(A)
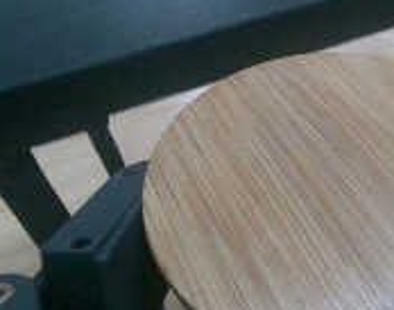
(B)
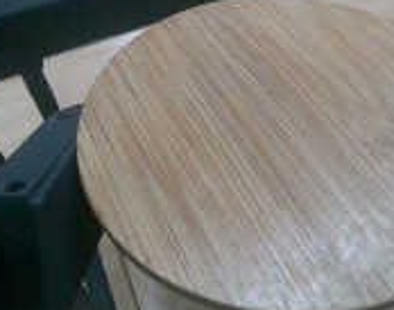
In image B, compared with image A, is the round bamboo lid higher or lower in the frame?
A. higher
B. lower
A. higher
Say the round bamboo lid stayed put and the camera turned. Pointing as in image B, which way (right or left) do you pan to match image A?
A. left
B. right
A. left
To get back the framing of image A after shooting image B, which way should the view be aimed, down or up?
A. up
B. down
A. up
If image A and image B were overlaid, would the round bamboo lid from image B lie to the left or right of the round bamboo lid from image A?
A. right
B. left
B. left
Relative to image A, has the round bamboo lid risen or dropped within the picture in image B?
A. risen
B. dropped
A. risen
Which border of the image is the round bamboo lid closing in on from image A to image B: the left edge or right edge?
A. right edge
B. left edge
B. left edge
